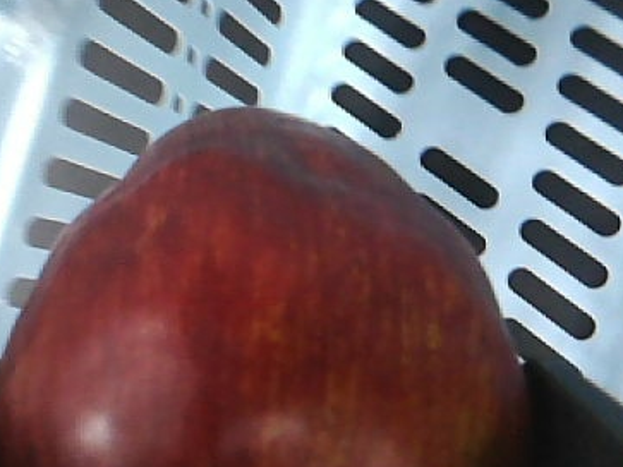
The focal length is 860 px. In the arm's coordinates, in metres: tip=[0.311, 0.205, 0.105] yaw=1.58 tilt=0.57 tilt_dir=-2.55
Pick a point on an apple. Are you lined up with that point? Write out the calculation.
Apple: at (260, 416)
Spot straight below the gripper: (258, 429)
Error right in the image ≈ 0.012 m
Error up in the image ≈ 0.007 m
Image right, in the arm's axes = (cos(yaw), sin(yaw)) = (cos(1.58), sin(1.58)) = (-0.009, 1.000)
Image up, in the arm's axes = (-sin(yaw), cos(yaw)) = (-1.000, -0.009)
Move = error right * image right + error up * image up = 0.012 * (-0.009, 1.000) + 0.007 * (-1.000, -0.009) = (-0.007, 0.012) m
New position = tip + move = (0.311, 0.205) + (-0.007, 0.012) = (0.304, 0.217) m
Length of the move = sqrt((-0.007)^2 + 0.012^2) = 0.014 m
Lined up (within 0.02 m)? 0.014 < 0.02, so yes
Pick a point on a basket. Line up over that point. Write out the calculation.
Basket: at (555, 18)
Spot straight below the gripper: (258, 429)
Error right in the image ≈ 0.043 m
Error up in the image ≈ 0.123 m
Image right, in the arm's axes = (cos(yaw), sin(yaw)) = (cos(1.58), sin(1.58)) = (-0.009, 1.000)
Image up, in the arm's axes = (-sin(yaw), cos(yaw)) = (-1.000, -0.009)
Move = error right * image right + error up * image up = 0.043 * (-0.009, 1.000) + 0.123 * (-1.000, -0.009) = (-0.123, 0.042) m
New position = tip + move = (0.311, 0.205) + (-0.123, 0.042) = (0.188, 0.247) m
Length of the move = sqrt((-0.123)^2 + 0.042^2) = 0.130 m
Lined up before the move (within 0.02 m)? 0.130 >= 0.02, so no
